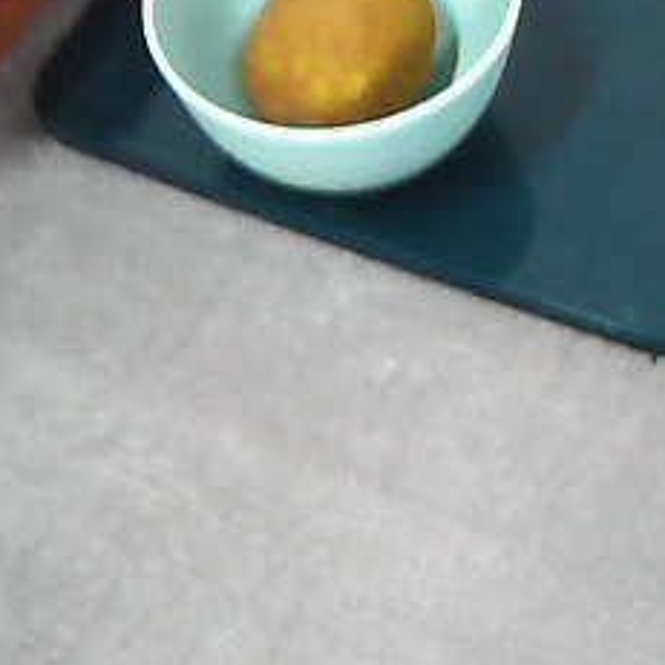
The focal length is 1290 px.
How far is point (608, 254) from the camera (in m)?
0.42
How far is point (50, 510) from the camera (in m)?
0.41
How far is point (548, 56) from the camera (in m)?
0.47
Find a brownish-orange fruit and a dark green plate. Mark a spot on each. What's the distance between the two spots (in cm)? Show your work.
Brownish-orange fruit: pixel (344, 38), depth ≈ 41.3 cm
Dark green plate: pixel (620, 197), depth ≈ 43.4 cm
Difference in the image plane ≈ 10.2 cm
Depth difference = 43.4 - 41.3 = 2.1 cm
Distance = √(difference in the image plane² + depth difference²) = √(10.2² + 2.1²) = 10.4 cm
